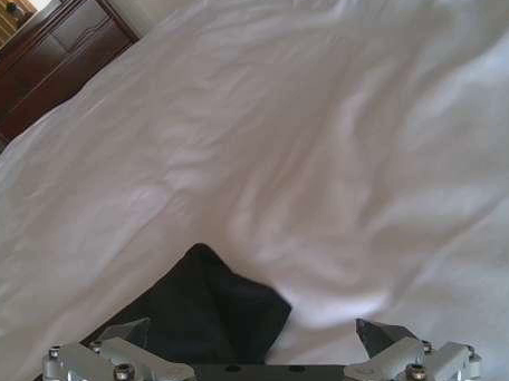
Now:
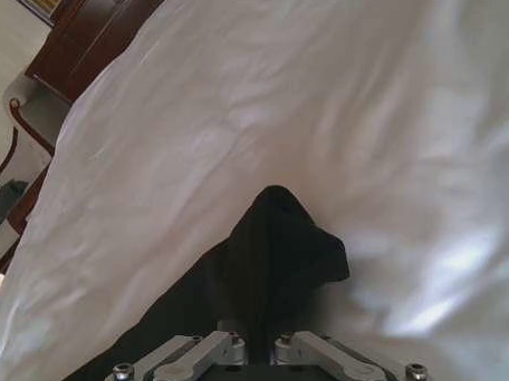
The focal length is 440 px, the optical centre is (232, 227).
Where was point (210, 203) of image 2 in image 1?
[140, 255]
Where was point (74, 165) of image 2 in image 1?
[4, 205]
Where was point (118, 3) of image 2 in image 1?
[69, 52]
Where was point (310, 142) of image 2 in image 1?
[235, 209]
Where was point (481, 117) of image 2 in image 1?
[365, 206]
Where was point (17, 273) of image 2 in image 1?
out of view
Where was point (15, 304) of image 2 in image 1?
out of view
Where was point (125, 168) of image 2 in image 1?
[59, 214]
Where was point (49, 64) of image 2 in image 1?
out of view
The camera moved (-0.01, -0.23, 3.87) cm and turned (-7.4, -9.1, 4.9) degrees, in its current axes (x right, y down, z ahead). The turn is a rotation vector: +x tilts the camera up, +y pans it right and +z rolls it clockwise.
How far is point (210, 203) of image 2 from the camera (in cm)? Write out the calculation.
In image 1: (140, 255)
Lens distortion: small
With the camera's turn undone = (140, 255) rotated by (7.4, 9.1, -4.9) degrees = (211, 203)
Shift in x = 211 - 210 = 1 px, too small to triangulate
Depth by eye ≈ 41.3 cm
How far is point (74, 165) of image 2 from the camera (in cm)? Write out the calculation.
In image 1: (4, 205)
Lens distortion: small
With the camera's turn undone = (4, 205) rotated by (7.4, 9.1, -4.9) degrees = (81, 166)
Shift in x = 81 - 74 = 7 px, too small to triangulate
Depth by eye ≈ 89.5 cm
